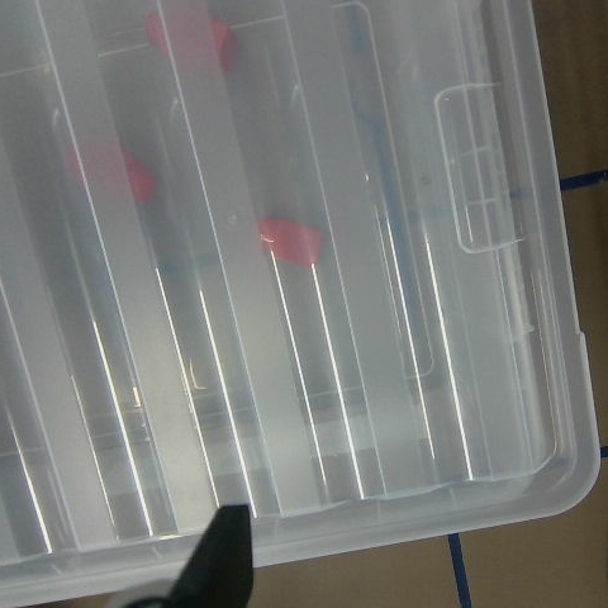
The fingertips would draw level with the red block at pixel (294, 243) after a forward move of 27.4 centimetres.
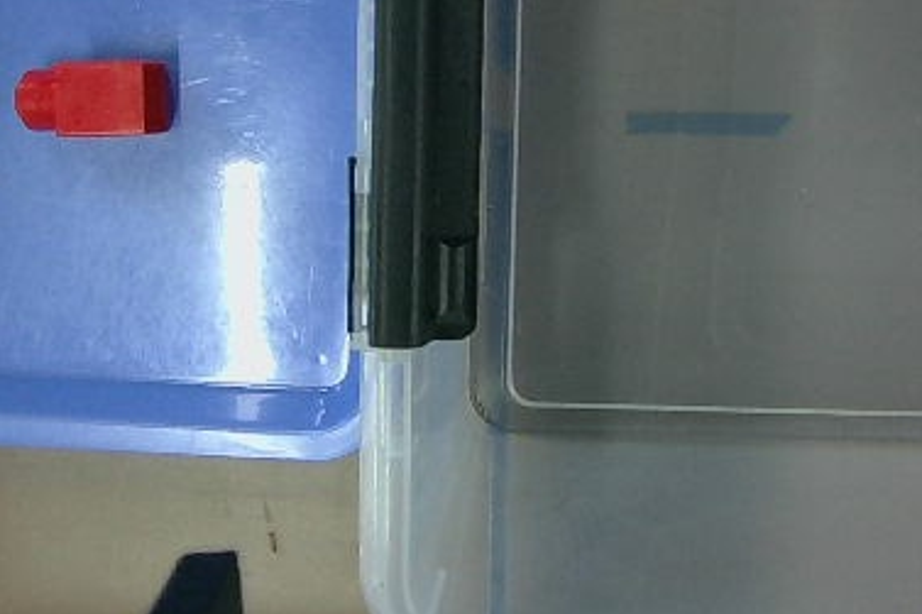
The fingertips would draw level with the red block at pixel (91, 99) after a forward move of 31.5 centimetres.
